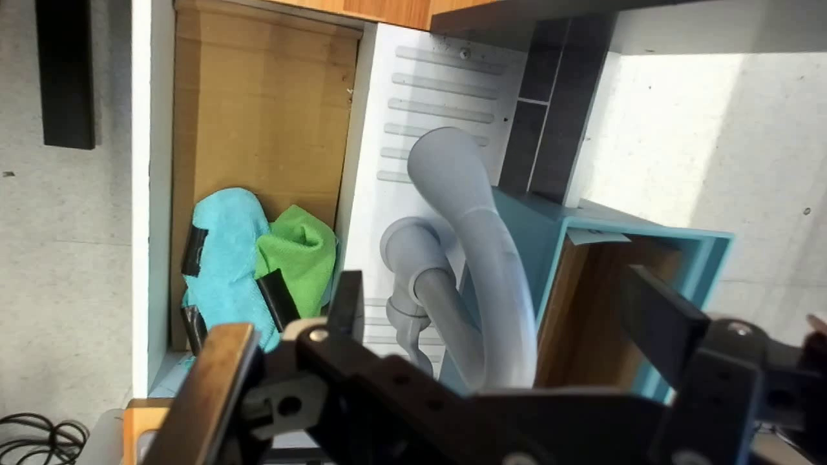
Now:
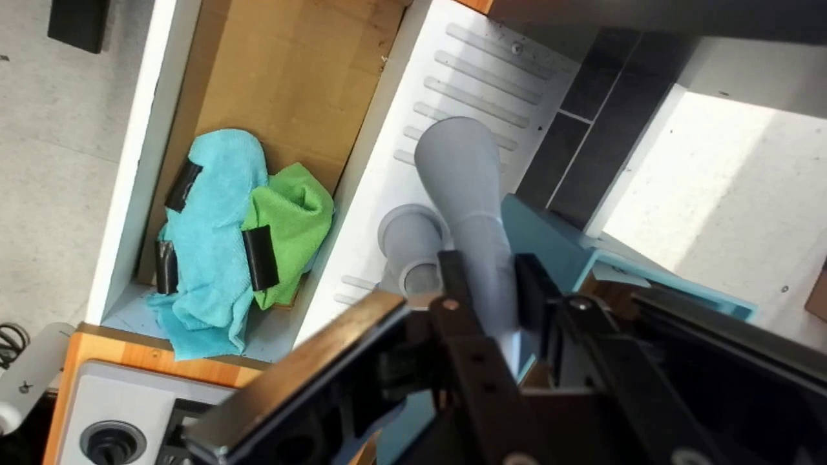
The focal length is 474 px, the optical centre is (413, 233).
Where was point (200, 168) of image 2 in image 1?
[206, 231]
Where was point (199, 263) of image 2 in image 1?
[225, 318]
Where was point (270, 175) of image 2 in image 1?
[270, 223]
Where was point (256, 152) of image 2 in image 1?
[252, 204]
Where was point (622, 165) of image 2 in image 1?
[581, 135]
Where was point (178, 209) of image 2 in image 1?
[195, 274]
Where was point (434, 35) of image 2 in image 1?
[386, 60]
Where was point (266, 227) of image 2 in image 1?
[277, 271]
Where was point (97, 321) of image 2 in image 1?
[144, 395]
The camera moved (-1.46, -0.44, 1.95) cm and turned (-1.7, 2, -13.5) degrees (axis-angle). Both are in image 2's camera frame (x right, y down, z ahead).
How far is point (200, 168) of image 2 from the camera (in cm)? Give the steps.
Match in image 1: (206, 231)
Lens distortion: small
With the camera's turn undone = (206, 231) rotated by (1.7, -2, 13.5) degrees = (194, 166)
Parallax in x = 194 - 200 = -6 px, too small to triangulate
Depth by eye ≈ 40.2 cm
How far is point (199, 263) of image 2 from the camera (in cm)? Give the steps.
Match in image 1: (225, 318)
Lens distortion: small
With the camera's turn undone = (225, 318) rotated by (1.7, -2, 13.5) degrees = (193, 256)
Parallax in y = 256 - 263 = -7 px, too small to triangulate
Depth by eye ≈ 41.2 cm
